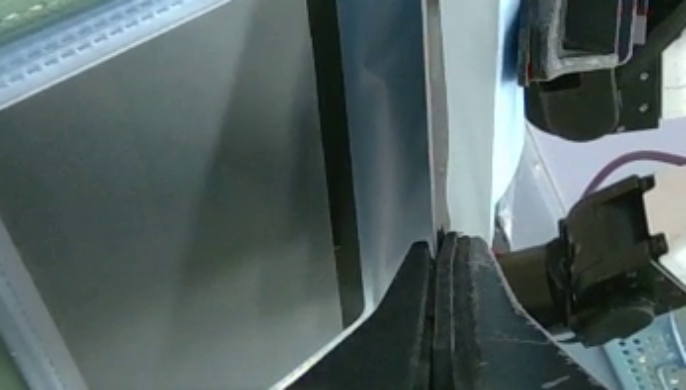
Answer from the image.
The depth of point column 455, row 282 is 121 mm.
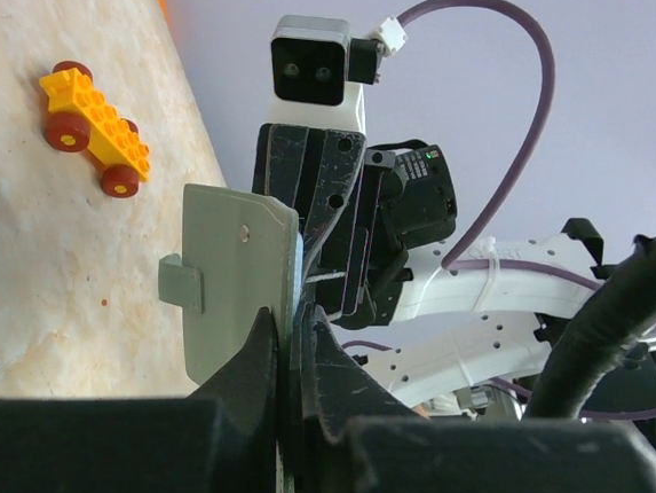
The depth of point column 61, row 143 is 319 mm.
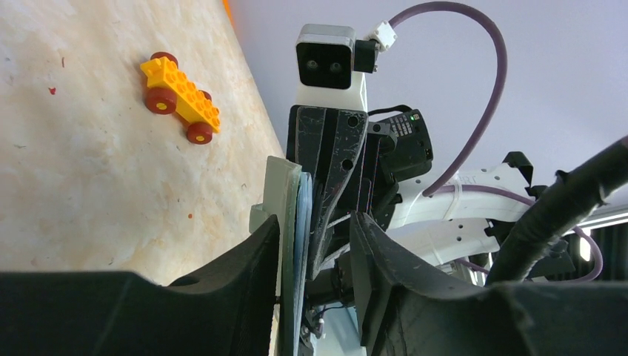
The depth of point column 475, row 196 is 389 mm.
